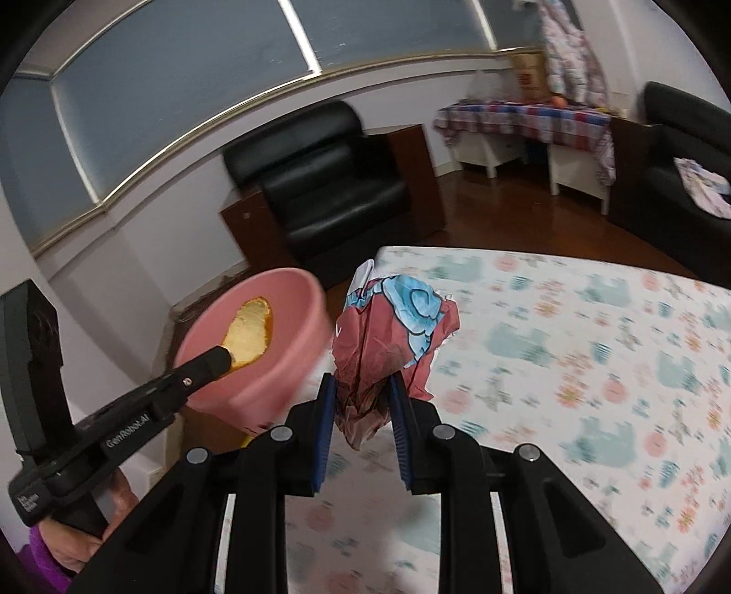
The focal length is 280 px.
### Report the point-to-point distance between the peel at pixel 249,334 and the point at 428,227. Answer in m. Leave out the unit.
1.221

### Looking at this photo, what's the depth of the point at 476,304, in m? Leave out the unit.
0.268

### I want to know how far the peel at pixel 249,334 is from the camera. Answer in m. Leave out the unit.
0.174

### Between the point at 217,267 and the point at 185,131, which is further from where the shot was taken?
point at 217,267

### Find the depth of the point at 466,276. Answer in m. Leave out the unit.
0.297

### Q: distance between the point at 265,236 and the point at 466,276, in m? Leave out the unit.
0.890

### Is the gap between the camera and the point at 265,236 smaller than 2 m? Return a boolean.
True

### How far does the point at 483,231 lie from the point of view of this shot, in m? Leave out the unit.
1.228

